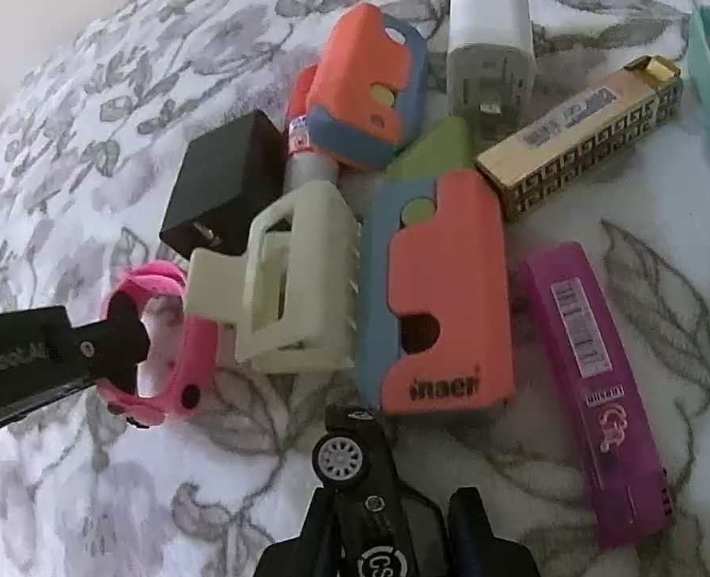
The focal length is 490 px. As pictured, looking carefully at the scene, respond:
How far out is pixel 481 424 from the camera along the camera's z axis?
125 mm

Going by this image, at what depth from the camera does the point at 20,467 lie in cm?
20.1

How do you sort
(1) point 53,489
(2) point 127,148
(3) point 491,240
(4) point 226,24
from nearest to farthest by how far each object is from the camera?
(3) point 491,240
(1) point 53,489
(2) point 127,148
(4) point 226,24

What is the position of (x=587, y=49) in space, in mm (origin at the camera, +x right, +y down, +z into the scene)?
(90, -102, 167)

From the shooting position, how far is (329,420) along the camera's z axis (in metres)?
0.116

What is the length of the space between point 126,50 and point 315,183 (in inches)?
13.72

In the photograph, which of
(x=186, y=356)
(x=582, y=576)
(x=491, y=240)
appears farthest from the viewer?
(x=186, y=356)

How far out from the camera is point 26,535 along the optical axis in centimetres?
18.1

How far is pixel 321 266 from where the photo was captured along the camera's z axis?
0.132 meters

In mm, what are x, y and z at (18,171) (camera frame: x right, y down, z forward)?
(-311, -123, 371)

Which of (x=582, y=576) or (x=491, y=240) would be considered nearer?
(x=582, y=576)

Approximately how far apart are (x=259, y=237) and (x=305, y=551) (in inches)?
3.95

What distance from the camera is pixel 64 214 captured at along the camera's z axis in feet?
0.902

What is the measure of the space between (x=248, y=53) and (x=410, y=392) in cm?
23.3

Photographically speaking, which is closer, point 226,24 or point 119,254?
point 119,254

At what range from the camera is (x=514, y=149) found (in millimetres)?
135

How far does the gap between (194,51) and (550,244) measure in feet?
0.911

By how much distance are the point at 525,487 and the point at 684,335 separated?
6.1cm

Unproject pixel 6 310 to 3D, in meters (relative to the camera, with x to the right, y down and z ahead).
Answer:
(-0.230, 0.003, 0.266)

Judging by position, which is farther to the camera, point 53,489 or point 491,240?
point 53,489

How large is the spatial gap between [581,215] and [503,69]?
0.169ft

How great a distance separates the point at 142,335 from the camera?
6.93 inches

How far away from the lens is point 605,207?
0.137m
